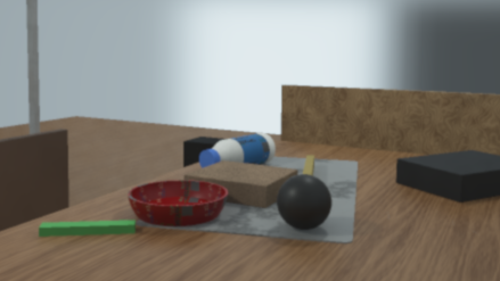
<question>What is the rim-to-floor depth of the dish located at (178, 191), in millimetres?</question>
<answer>19</answer>
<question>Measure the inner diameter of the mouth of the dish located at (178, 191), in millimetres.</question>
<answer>106</answer>
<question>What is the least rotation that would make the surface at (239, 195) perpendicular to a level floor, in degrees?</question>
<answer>0</answer>
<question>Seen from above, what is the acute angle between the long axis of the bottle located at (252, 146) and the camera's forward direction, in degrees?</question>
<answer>38</answer>
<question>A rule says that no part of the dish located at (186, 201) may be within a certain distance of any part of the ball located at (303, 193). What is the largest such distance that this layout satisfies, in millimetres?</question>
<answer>60</answer>
